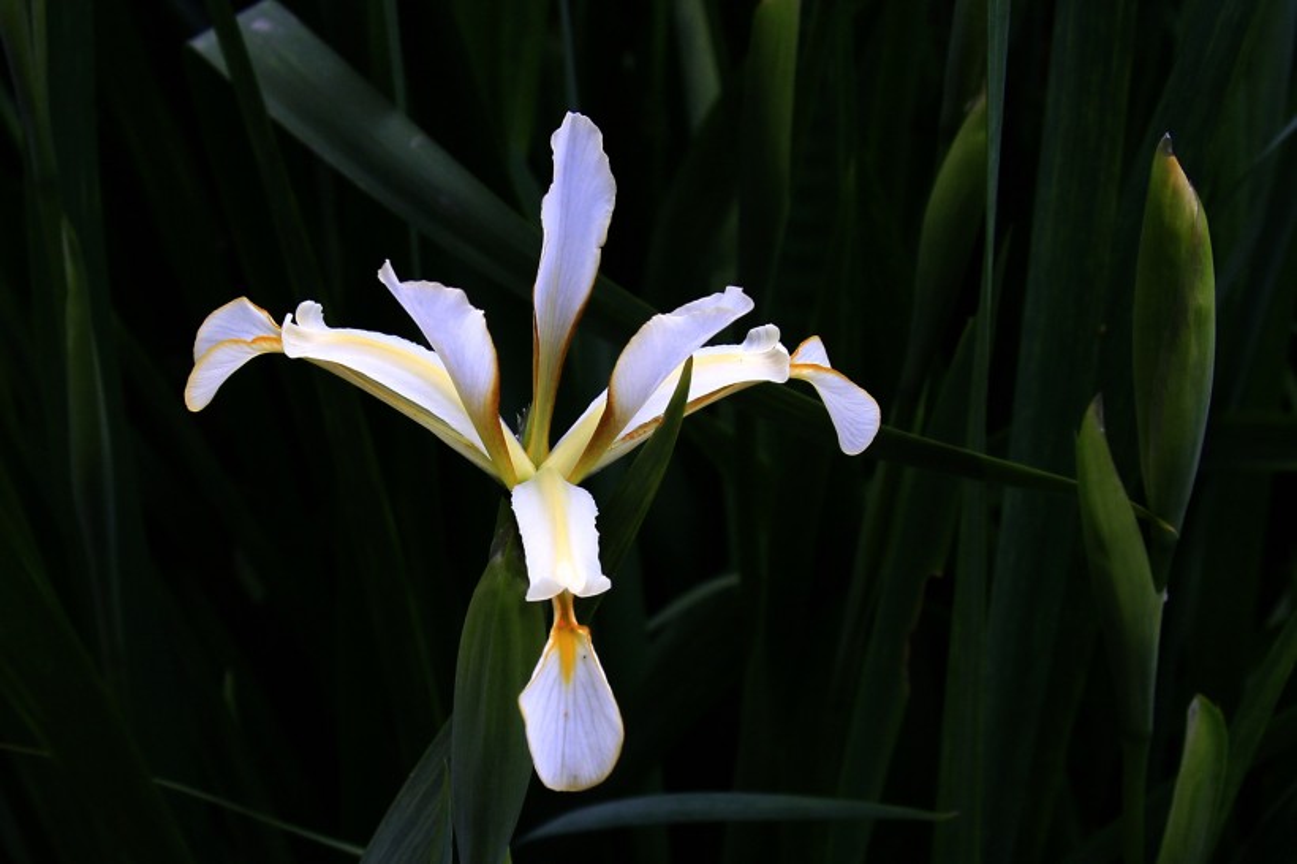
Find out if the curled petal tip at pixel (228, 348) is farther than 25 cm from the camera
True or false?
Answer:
True.
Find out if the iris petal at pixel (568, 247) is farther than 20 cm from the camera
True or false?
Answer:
True.
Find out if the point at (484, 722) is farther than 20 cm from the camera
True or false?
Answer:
True.
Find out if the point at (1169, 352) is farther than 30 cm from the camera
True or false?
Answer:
True.
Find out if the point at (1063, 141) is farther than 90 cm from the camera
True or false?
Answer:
False.
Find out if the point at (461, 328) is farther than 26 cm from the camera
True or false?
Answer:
True.
